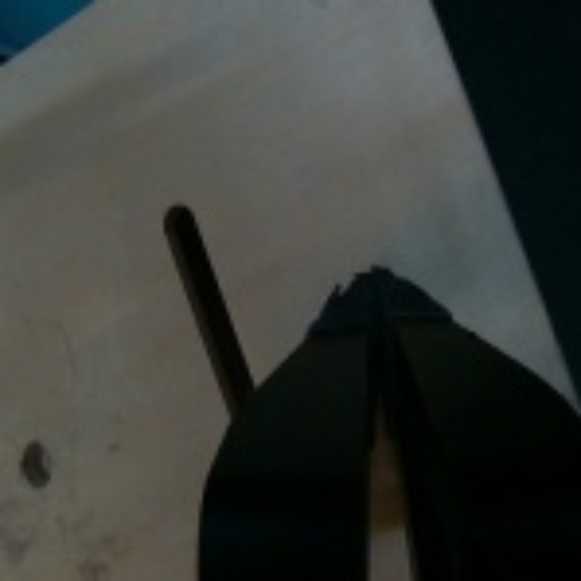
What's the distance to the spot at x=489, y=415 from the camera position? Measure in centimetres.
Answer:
About 8.4 centimetres
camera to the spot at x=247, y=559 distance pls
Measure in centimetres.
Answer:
About 7.3 centimetres
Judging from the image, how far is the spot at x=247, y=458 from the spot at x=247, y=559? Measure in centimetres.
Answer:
About 1.1 centimetres
